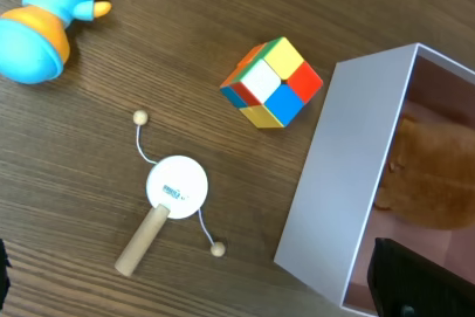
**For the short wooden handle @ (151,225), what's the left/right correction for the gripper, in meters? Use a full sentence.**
Lining my fingers up with the short wooden handle @ (151,225) takes a sideways move of 0.029 meters left.

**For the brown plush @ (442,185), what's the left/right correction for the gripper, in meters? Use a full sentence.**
Lining my fingers up with the brown plush @ (442,185) takes a sideways move of 0.199 meters right.

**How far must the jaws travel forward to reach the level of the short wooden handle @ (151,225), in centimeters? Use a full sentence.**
Ignoring sideways offset, the short wooden handle @ (151,225) is ahead of the fingertips along the tool axis by 15.7 centimeters.

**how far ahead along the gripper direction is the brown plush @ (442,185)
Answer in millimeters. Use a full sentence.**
The along-axis distance from the fingertips to the brown plush @ (442,185) works out to 174 millimeters.

